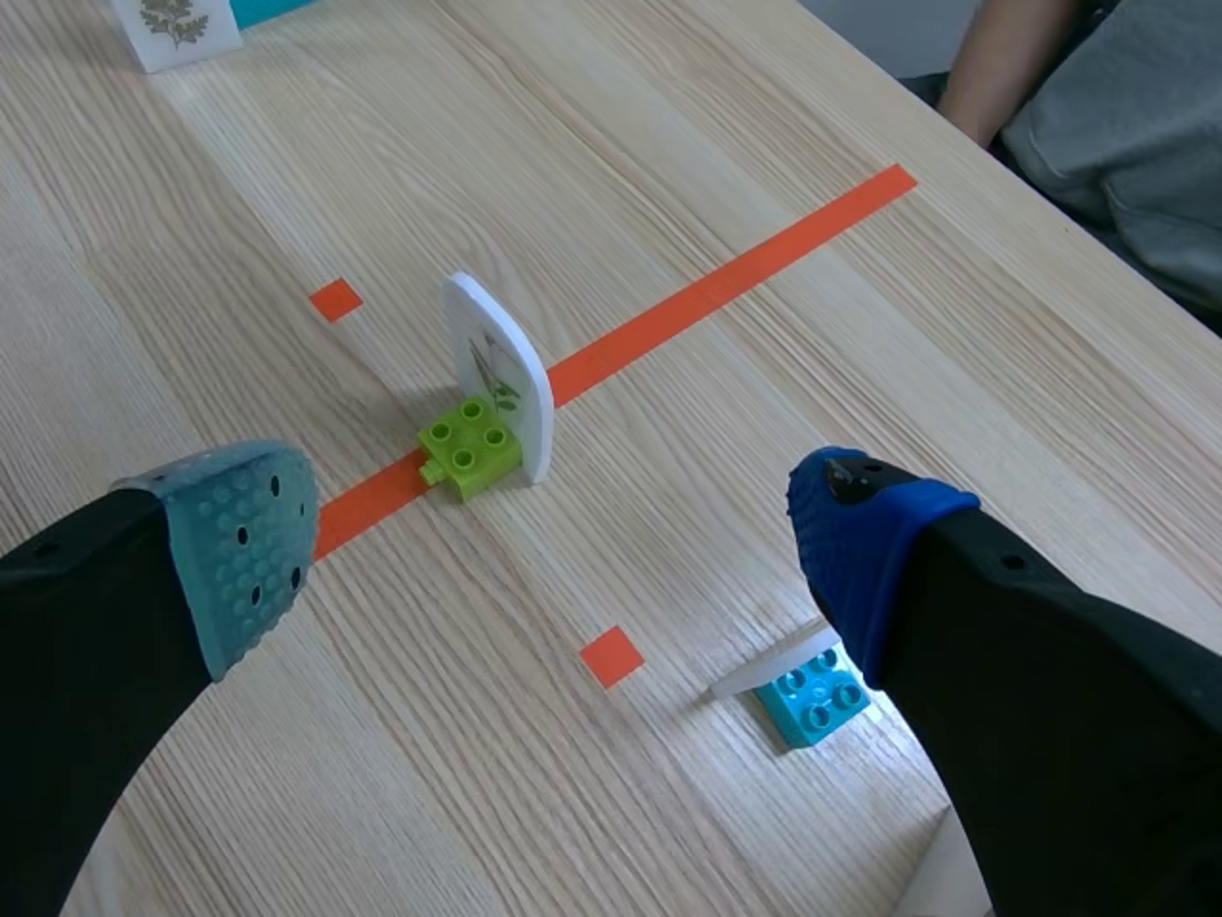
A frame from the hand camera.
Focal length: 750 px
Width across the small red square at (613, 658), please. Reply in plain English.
Best guess: 2.0 cm.
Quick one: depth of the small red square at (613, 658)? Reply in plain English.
30.8 cm from the camera.
